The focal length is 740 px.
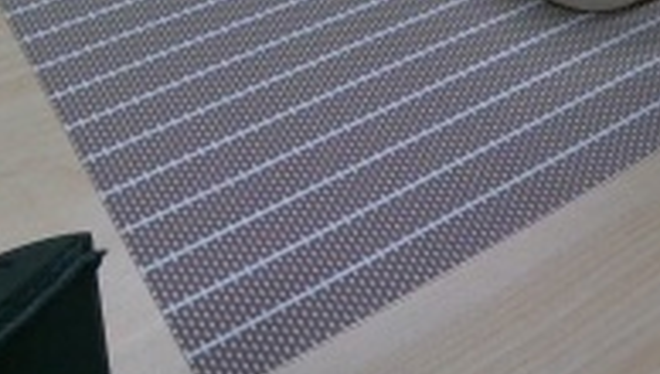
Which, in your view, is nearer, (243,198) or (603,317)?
(603,317)

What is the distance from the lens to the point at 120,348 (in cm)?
16.9

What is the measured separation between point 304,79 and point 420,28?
0.134ft

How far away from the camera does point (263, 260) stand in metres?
0.181

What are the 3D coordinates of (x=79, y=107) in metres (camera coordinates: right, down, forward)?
(-0.069, -0.022, 0.210)

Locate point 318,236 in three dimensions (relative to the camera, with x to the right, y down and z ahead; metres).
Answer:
(-0.003, 0.012, 0.185)

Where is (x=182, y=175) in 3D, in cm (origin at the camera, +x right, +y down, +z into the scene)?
(-3.8, -0.3, 19.7)

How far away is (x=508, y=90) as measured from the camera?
0.698 ft

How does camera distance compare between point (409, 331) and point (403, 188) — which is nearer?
point (409, 331)

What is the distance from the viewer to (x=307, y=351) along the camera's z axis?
0.168 meters

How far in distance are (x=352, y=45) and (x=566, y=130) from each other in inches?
2.67

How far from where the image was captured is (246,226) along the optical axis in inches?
7.36

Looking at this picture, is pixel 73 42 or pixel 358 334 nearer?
pixel 358 334

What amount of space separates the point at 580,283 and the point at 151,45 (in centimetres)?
13.9

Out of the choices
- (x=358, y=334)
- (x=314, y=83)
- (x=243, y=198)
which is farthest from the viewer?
(x=314, y=83)

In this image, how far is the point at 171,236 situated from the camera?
0.186 meters

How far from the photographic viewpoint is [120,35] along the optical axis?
0.226 meters

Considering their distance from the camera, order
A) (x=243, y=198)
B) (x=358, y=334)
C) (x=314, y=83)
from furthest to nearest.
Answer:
(x=314, y=83)
(x=243, y=198)
(x=358, y=334)

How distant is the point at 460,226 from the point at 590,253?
33mm

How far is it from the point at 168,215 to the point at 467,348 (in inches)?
3.20

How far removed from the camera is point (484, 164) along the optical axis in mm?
197

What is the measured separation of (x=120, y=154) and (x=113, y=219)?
20mm

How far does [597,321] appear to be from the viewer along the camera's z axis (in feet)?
0.559
